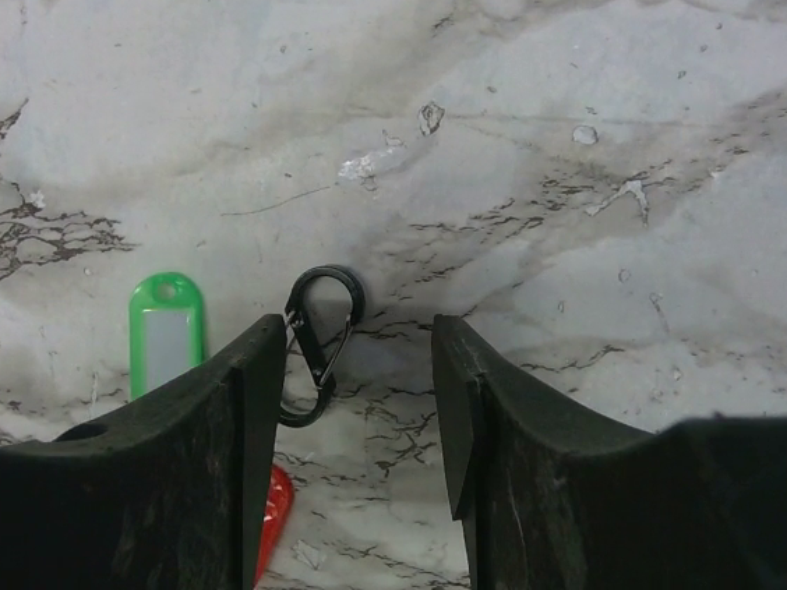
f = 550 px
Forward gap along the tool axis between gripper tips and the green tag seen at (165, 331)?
0.5 inches
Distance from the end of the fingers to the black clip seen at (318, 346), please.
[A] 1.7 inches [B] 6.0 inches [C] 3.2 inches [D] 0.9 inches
D
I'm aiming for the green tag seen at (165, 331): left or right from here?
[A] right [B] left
B
